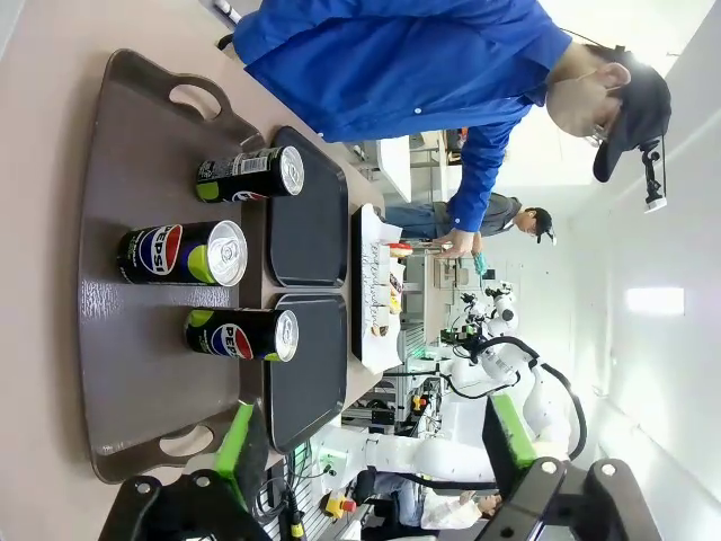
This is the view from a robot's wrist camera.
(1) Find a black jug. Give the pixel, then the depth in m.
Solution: I don't see a black jug.
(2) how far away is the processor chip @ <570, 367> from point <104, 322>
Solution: This photo doesn't show any processor chip.
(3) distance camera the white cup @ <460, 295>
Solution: I can't spot any white cup.
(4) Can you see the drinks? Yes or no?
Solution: yes
